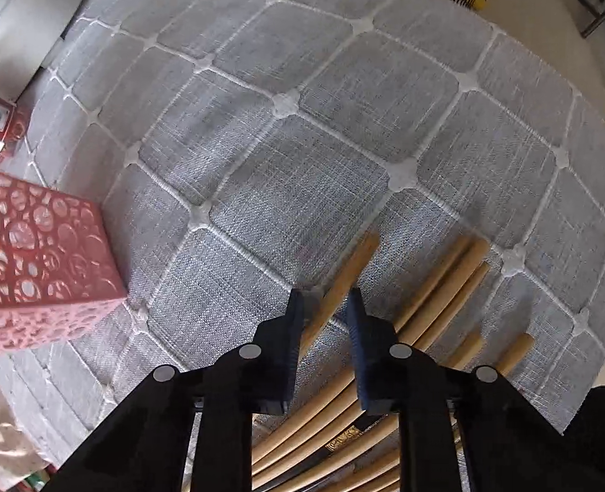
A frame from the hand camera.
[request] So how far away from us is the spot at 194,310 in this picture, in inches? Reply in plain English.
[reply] Approximately 5.4 inches.
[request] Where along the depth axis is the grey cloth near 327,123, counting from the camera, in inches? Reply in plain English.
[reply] It's about 5.1 inches away.
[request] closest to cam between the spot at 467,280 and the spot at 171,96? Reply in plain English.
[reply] Pretty sure it's the spot at 467,280.
